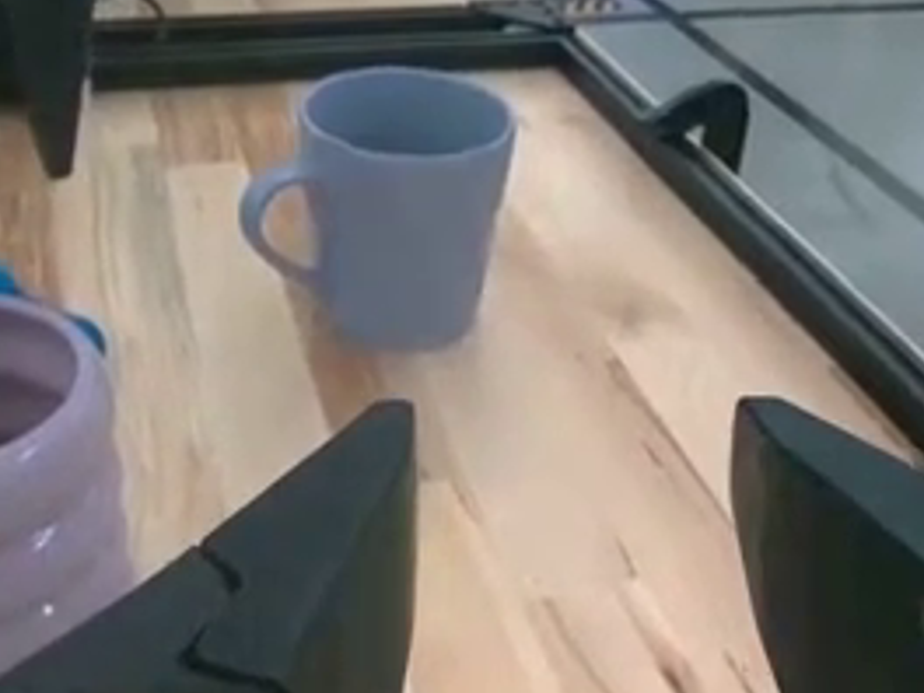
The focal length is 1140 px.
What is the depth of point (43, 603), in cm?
28.5
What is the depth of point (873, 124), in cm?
296.4
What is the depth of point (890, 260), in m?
2.38
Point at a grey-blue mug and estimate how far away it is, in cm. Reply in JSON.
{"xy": [393, 204], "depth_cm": 44.2}
